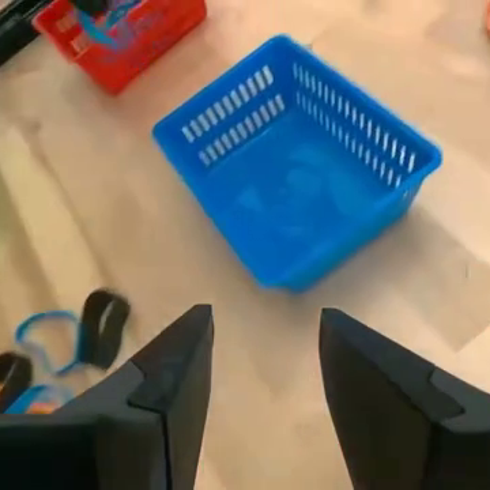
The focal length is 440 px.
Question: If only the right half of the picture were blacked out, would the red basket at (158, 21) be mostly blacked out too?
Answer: no

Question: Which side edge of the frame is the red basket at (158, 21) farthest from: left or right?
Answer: right

